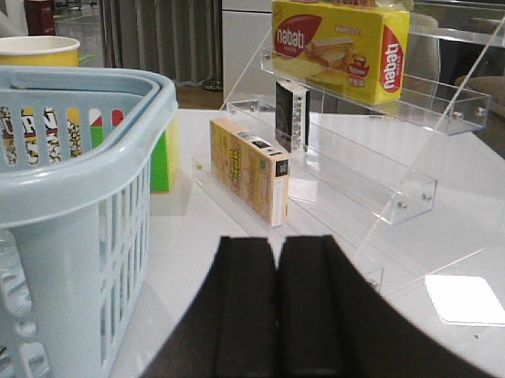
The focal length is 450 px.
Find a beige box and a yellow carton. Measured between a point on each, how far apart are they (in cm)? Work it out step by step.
Beige box: at (249, 165), depth ≈ 51.0 cm
Yellow carton: at (342, 48), depth ≈ 47.6 cm
Offset in the image plane ≈ 16.0 cm
Depth offset = 51.0 - 47.6 = 3.4 cm
Distance = sqrt(offset in the image plane^2 + depth offset^2) = sqrt(16.0^2 + 3.4^2) = 16.4 cm
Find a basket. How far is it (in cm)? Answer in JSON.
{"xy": [65, 204], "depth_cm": 19.8}
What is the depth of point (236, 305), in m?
0.09
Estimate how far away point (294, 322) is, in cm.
8.2
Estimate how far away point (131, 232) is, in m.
0.32
